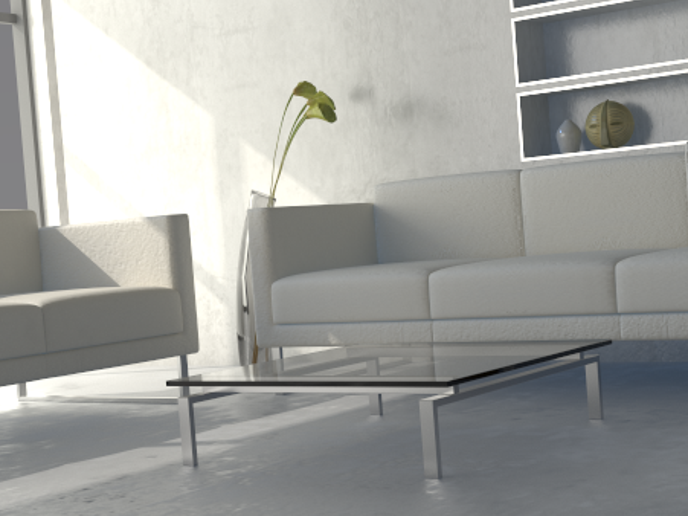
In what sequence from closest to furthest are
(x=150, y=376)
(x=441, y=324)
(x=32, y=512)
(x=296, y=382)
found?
1. (x=32, y=512)
2. (x=296, y=382)
3. (x=441, y=324)
4. (x=150, y=376)

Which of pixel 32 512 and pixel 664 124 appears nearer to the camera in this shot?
pixel 32 512

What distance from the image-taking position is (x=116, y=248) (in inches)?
170

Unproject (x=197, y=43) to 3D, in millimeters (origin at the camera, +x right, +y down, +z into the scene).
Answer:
(-587, -855, 5414)

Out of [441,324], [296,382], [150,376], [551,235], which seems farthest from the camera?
[150,376]

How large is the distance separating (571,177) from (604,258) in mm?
691

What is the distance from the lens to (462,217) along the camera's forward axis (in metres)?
4.49

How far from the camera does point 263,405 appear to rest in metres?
4.00

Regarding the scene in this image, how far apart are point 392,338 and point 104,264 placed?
1014 mm

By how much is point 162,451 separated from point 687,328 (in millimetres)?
1358

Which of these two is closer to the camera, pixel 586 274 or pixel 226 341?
pixel 586 274

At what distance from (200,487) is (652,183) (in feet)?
6.51

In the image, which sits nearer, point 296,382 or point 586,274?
point 296,382

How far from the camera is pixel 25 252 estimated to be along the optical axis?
4.45 meters

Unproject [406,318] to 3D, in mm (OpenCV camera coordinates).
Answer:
(180, 175, 3928)

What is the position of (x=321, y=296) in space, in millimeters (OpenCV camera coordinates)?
(-70, 118, 4092)

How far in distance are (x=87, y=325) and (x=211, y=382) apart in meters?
1.00

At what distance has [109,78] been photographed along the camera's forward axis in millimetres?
5701

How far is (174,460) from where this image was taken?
308 centimetres

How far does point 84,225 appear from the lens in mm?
4391

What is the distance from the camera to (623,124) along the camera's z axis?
14.8 ft

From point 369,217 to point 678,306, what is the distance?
1460mm

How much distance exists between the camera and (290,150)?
5.18m
